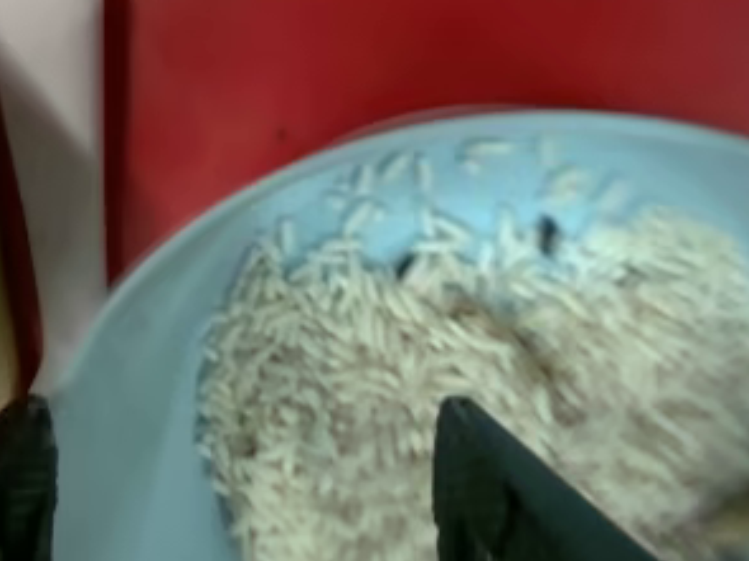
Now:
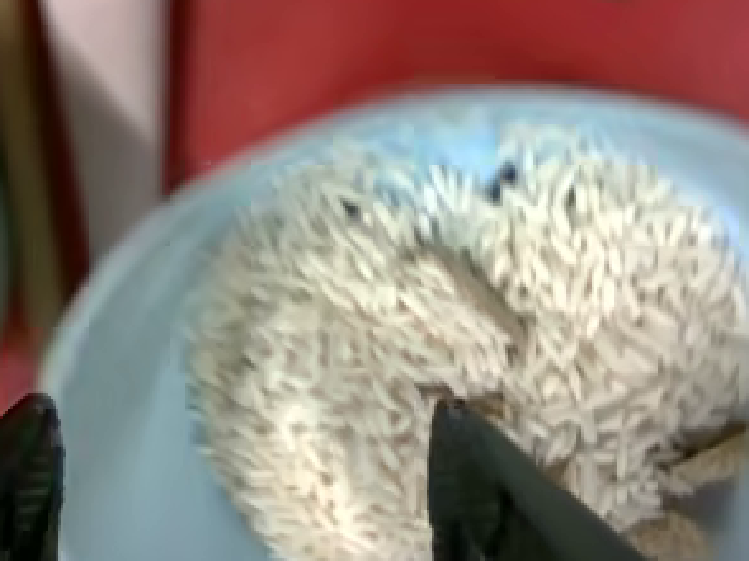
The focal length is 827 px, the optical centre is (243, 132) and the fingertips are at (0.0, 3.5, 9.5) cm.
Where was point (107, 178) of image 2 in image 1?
[49, 196]
